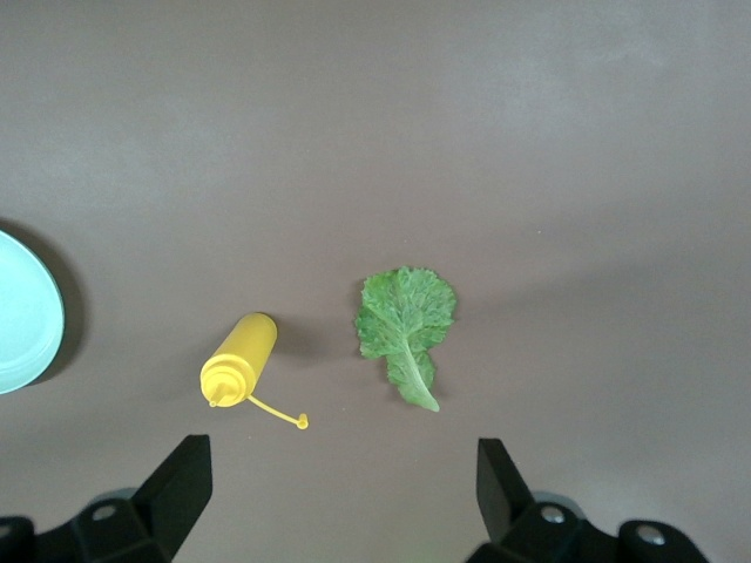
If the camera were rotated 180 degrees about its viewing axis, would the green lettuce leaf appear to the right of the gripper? no
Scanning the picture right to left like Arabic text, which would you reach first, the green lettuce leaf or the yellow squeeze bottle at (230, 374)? the green lettuce leaf
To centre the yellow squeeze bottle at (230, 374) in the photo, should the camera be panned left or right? left
